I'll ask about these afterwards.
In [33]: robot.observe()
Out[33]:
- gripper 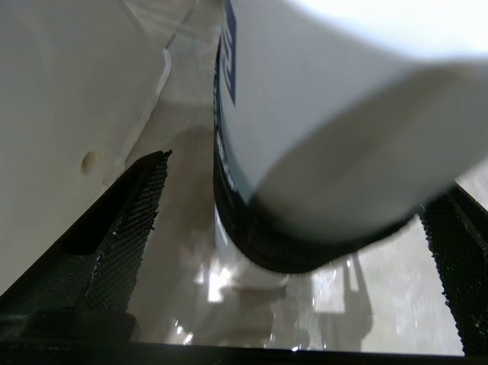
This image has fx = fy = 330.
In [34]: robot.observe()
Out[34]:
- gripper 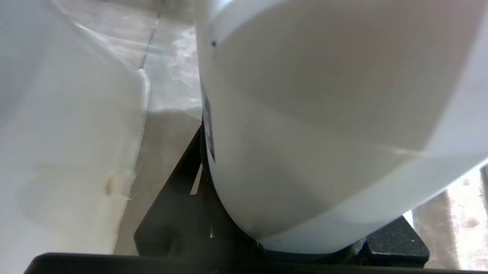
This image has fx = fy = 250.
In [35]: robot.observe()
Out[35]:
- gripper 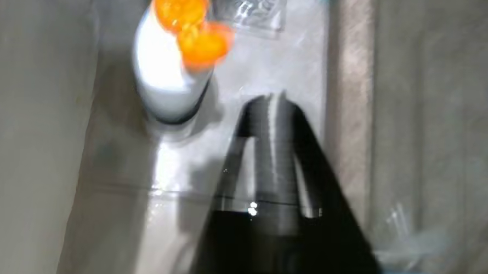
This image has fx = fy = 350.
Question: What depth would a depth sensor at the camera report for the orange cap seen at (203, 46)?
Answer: 8.0 inches.

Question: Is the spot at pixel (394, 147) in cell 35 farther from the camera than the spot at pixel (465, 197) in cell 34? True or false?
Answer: True.

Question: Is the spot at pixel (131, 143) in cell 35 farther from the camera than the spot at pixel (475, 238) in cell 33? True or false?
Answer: True.

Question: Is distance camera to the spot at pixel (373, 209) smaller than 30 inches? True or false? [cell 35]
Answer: True.

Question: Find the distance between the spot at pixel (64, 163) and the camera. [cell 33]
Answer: 8.7 inches.

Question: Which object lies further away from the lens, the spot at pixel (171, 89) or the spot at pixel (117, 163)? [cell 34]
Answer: The spot at pixel (171, 89).

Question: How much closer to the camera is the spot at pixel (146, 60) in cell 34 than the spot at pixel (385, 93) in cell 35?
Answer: 9.2 inches.

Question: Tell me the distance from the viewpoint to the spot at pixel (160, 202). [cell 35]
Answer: 17.7 inches.

